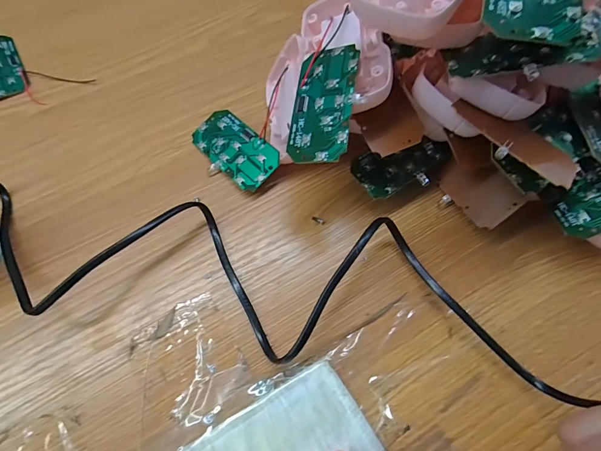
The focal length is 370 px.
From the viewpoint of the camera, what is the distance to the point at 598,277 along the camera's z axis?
247 mm

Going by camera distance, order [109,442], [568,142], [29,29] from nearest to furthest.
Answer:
[109,442] < [568,142] < [29,29]

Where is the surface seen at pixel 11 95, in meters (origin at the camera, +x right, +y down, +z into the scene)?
(-0.234, -0.105, 0.296)

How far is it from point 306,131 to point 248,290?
0.11 metres

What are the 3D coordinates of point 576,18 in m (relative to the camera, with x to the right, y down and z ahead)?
(0.111, -0.083, 0.147)

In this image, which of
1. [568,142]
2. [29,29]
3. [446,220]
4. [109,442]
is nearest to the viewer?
[109,442]

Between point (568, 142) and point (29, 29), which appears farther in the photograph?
point (29, 29)

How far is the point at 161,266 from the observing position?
0.24 metres

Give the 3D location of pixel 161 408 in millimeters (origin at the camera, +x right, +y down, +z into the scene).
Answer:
(-78, 103, 204)

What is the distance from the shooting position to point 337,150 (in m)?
0.20

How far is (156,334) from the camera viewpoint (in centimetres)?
22.3

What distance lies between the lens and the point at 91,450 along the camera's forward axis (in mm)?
197

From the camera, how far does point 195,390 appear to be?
0.21 meters

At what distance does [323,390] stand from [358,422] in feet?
0.08

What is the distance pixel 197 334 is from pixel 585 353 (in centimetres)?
24.0

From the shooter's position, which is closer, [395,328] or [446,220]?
[395,328]

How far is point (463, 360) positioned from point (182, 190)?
0.719 ft

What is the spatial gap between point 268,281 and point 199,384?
7.2cm

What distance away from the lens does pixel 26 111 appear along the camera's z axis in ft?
0.95

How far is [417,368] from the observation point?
0.721ft

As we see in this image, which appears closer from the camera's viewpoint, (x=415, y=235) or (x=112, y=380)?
(x=112, y=380)

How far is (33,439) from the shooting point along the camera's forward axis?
0.20 m

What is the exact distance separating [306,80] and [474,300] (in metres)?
0.17
